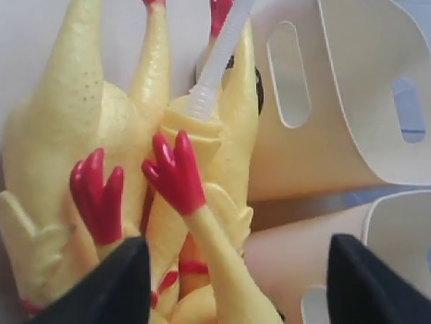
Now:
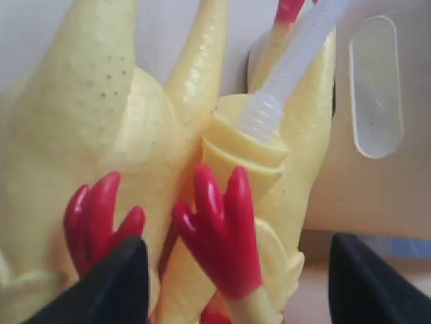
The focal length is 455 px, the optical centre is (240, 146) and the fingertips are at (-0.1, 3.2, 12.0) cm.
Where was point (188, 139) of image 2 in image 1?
[149, 128]
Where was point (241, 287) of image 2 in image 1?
[191, 205]
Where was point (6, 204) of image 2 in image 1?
[27, 181]
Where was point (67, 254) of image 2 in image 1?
[74, 208]
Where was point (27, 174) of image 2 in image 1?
[40, 158]
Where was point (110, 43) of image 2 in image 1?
[85, 63]
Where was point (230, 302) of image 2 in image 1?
[187, 217]
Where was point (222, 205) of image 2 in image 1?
[173, 155]
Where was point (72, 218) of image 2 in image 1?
[75, 182]
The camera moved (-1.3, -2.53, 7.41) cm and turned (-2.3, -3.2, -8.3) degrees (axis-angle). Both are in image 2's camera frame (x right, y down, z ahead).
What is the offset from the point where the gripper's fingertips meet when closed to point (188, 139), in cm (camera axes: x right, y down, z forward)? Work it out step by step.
Same point in image 1: (149, 128)
Lens distortion: small
Corrected for the turn = (149, 128) rotated by (2.3, 3.2, 8.3) degrees = (180, 99)
Disparity in y = 99 - 139 = -40 px
Pixels from centre = 99 - 146 = -47 px
Depth = (focal length * move down - pixels from centre * move ahead) / disparity = (455 * (-2.53) - (-47) * 7.41) / (-40) = (-1151.15 - (-348.27)) / (-40) = -802.88 / (-40) = 20.1 cm
Right of the camera = (x - centre x) * depth / focal length = (188 - 240) * 20.1 / 455 = -2.3 cm
Down from the camera = (y - centre y) * depth / focal length = (139 - 146) * 20.1 / 455 = -0.3 cm
From the fingertips = (right, down, depth) - fingertips = (-2.3, -0.3, 20.1) - (-0.1, 3.2, 12.0) = (-2.2, -3.5, 8.1) cm
Is that point where the fingertips would close? no
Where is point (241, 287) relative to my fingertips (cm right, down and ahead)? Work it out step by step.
Same point in image 1: (191, 205)
Lens distortion: small
Corrected for the turn = (191, 205) rotated by (2.3, 3.2, 8.3) degrees = (210, 181)
Disparity in y = 181 - 287 = -106 px
Pixels from centre = 181 - 146 = 35 px
Depth = (focal length * move down - pixels from centre * move ahead) / disparity = (455 * (-2.53) - 35 * 7.41) / (-106) = (-1151.15 - 259.35) / (-106) = -1410.5 / (-106) = 13.3 cm
Right of the camera = (x - centre x) * depth / focal length = (241 - 240) * 13.3 / 455 = 0.0 cm
Down from the camera = (y - centre y) * depth / focal length = (287 - 146) * 13.3 / 455 = 4.1 cm
From the fingertips = (right, down, depth) - fingertips = (0.0, 4.1, 13.3) - (-0.1, 3.2, 12.0) = (0.1, 0.9, 1.3) cm
Is that point where the fingertips would close? maybe
